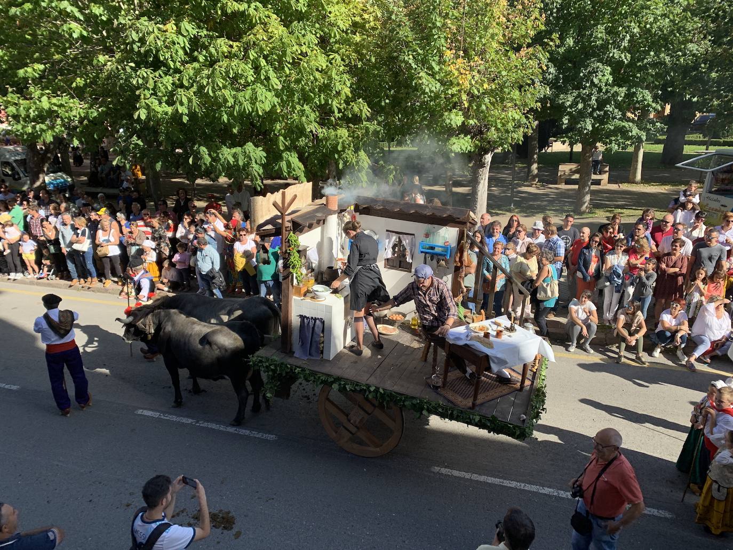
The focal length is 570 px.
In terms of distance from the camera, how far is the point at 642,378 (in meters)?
8.84

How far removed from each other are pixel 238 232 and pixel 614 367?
285 inches

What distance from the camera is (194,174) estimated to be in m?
13.3

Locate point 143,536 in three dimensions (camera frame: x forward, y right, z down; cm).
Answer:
(392, -154, 181)

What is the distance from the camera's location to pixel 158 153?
41.1 feet

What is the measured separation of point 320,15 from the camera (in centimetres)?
1270

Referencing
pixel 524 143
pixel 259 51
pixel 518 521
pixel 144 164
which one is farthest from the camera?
pixel 524 143

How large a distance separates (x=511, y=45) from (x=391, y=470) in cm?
1114

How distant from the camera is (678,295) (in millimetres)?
10023

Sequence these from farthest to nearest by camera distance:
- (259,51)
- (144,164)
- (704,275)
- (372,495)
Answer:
1. (144,164)
2. (259,51)
3. (704,275)
4. (372,495)

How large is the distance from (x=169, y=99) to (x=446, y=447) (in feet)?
28.0

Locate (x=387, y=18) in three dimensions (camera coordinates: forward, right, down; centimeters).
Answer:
(1248, 46, -564)

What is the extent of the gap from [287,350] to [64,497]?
9.40ft

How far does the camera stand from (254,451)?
6.98 metres

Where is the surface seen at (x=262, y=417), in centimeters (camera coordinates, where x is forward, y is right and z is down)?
(774, -142, 194)

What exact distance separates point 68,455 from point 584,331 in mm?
7937

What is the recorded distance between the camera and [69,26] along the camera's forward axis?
38.1ft

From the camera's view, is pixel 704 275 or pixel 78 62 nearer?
pixel 704 275

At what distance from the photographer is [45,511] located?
5980 millimetres

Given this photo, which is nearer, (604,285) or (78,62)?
(604,285)

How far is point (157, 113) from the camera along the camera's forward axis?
10797 mm

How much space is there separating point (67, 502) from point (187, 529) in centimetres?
298

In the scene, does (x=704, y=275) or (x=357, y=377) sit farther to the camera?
(x=704, y=275)
